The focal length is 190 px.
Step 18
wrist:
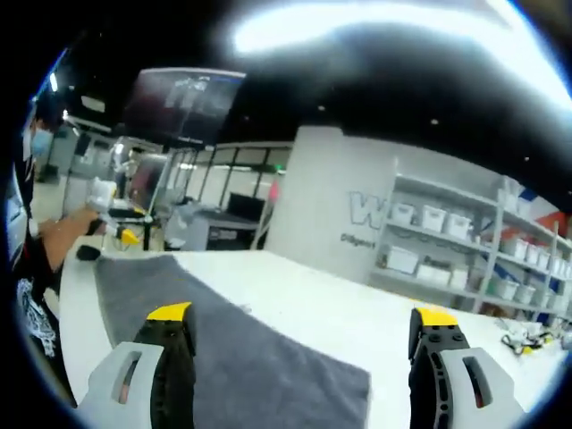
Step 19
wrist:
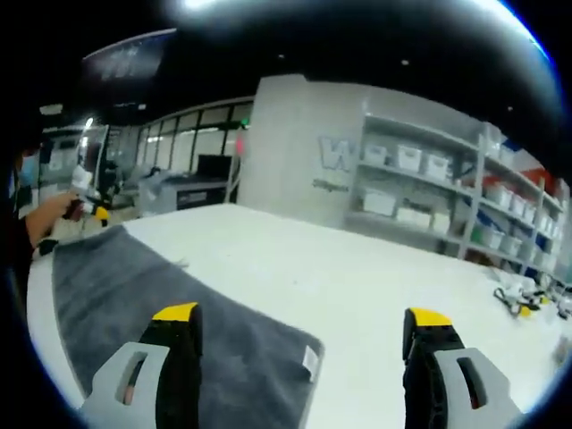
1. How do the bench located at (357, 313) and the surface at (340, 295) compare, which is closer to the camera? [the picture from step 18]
the bench located at (357, 313)
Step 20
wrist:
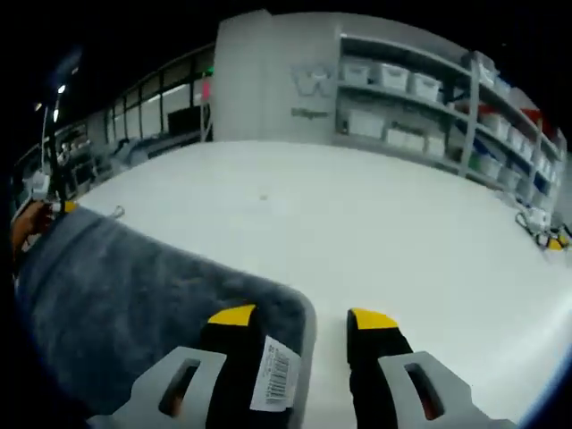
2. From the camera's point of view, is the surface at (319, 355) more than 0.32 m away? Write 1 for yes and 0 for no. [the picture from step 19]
0
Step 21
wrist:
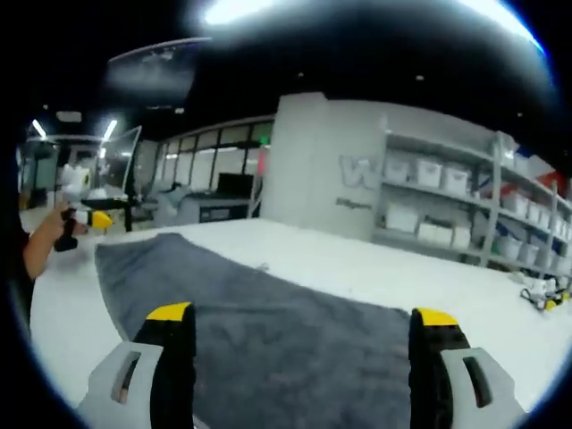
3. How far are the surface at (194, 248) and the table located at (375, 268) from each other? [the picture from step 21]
roughly 0.56 m
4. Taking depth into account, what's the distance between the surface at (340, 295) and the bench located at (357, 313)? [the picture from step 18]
roughly 0.16 m
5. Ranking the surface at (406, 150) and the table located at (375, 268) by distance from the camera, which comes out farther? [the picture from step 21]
the surface at (406, 150)
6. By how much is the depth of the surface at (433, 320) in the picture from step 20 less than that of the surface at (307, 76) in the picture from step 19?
2.17 m
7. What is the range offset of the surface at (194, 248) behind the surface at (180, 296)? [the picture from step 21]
roughly 0.23 m
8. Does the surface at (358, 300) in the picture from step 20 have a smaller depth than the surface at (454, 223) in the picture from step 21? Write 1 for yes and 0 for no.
1
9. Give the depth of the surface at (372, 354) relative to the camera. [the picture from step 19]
roughly 0.23 m
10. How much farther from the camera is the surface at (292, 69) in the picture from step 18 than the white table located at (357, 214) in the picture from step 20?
1.54 m
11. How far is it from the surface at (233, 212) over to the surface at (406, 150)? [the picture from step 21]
roughly 2.60 m
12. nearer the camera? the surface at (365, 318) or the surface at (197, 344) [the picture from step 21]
the surface at (197, 344)
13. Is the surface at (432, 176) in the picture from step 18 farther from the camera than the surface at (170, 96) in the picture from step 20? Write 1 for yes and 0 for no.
0
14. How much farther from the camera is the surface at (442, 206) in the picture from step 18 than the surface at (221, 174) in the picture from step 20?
1.71 m
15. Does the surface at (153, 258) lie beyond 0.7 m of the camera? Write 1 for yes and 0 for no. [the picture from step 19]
0
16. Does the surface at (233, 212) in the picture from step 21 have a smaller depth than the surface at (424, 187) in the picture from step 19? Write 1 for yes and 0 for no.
0
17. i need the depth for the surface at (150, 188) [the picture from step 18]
roughly 0.54 m
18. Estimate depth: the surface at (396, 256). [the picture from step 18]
roughly 2.07 m
